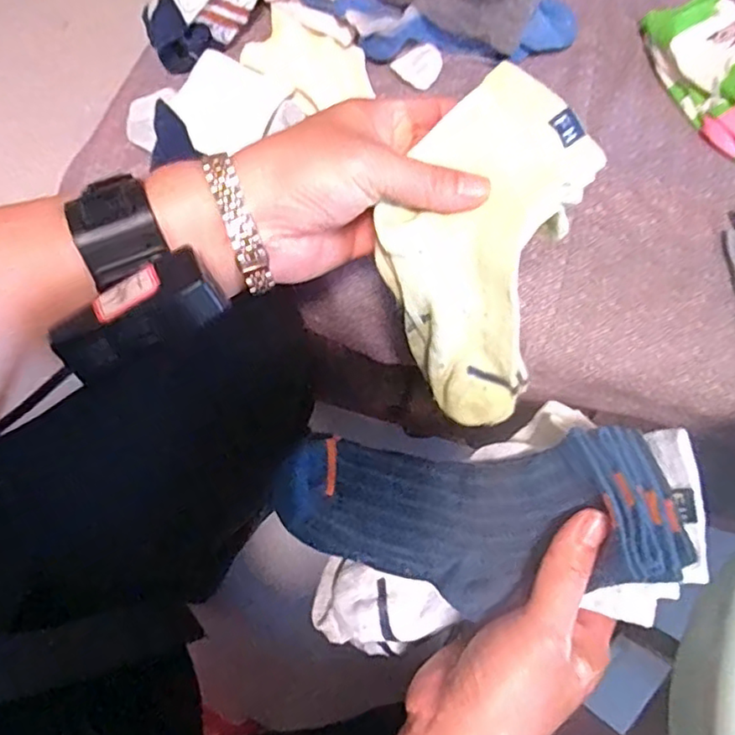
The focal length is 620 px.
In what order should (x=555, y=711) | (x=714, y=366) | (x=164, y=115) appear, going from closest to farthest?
(x=555, y=711), (x=714, y=366), (x=164, y=115)

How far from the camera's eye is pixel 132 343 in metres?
0.253

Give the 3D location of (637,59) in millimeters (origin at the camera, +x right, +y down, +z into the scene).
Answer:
(232, -265, 534)

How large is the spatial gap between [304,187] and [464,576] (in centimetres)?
20.7

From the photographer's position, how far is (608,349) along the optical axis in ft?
1.408

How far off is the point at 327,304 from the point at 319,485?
16.9 centimetres

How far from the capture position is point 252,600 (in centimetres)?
76.5

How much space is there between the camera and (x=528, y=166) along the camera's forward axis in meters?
0.300

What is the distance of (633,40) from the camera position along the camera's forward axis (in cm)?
54.5

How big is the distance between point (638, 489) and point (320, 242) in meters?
0.191

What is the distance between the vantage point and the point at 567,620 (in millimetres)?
275

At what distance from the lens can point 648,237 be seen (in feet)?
1.493

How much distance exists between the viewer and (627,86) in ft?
1.699

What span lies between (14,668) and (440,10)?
1.690ft

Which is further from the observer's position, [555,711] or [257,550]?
[257,550]

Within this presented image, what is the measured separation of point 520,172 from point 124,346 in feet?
0.652

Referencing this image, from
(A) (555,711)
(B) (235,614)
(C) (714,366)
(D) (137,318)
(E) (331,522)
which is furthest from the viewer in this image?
(B) (235,614)

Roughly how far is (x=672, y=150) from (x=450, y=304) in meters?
0.299

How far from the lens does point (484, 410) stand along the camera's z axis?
343 mm

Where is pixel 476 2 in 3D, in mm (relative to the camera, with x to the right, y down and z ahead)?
(85, -287, 487)

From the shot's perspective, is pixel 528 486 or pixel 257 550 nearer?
pixel 528 486

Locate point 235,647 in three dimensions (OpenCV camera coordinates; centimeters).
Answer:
(-15.7, 33.3, 73.9)
